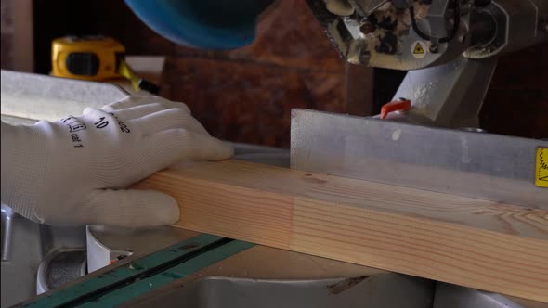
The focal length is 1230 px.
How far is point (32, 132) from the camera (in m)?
0.792
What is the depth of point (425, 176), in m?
0.823
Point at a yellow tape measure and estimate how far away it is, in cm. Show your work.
Position in the image: (94, 60)
Edges: (51, 48), (157, 86)
Size in the image = sqrt((157 - 51)**2 + (86 - 48)**2) = 113 px
Real size ~ 11.0 cm
Depth = focal length * real size / size in the image = 1230 * 11.0 / 113 = 119.7 cm
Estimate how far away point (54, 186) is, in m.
0.794
